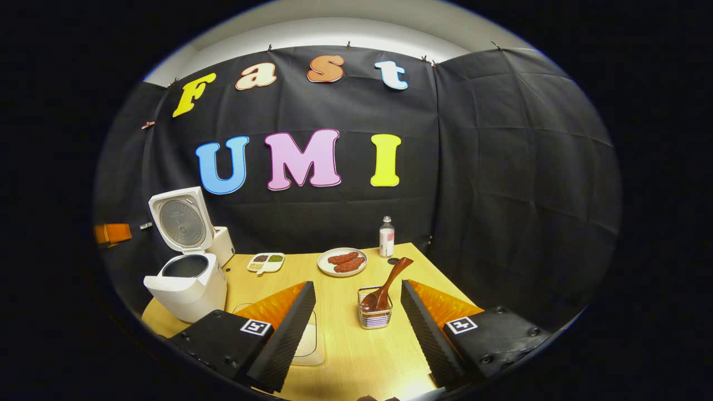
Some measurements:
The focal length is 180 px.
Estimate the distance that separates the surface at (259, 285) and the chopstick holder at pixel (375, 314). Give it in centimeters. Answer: Roughly 43.6 centimetres.
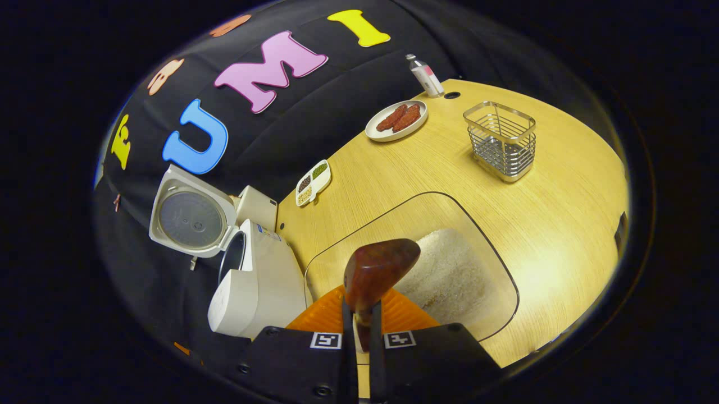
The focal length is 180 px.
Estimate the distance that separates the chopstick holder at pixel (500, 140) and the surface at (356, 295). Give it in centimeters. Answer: Roughly 23.7 centimetres.
